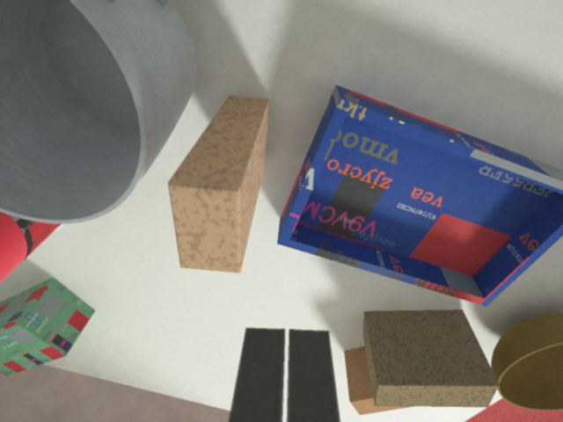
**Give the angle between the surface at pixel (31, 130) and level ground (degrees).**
85°

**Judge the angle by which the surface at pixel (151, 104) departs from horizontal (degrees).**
88°

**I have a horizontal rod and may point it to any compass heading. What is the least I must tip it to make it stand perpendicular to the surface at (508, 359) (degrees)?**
3°

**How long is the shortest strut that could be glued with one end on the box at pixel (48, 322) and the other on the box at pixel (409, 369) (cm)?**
25.9 centimeters

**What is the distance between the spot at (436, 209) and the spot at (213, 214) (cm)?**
17.3 centimeters

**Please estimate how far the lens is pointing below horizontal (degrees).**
56°

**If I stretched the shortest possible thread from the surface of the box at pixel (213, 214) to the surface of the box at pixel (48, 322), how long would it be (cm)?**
21.4 centimeters

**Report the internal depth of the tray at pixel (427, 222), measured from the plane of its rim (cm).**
2.3 centimeters

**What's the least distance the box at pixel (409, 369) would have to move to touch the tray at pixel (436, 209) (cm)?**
3.9 centimeters

